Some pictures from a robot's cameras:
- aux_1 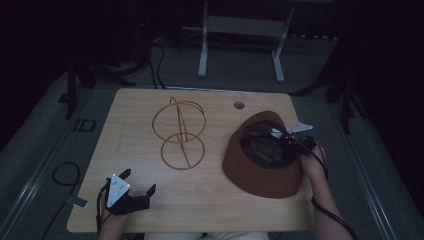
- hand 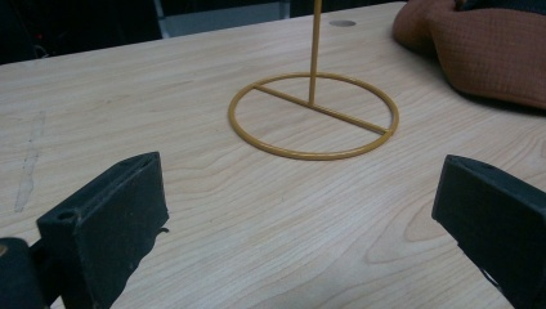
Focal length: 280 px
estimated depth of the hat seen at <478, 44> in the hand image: 0.28 metres
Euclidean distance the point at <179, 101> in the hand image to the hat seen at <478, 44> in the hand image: 0.31 metres
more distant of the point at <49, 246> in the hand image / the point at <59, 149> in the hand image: the point at <59, 149> in the hand image
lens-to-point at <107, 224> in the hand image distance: 0.06 metres
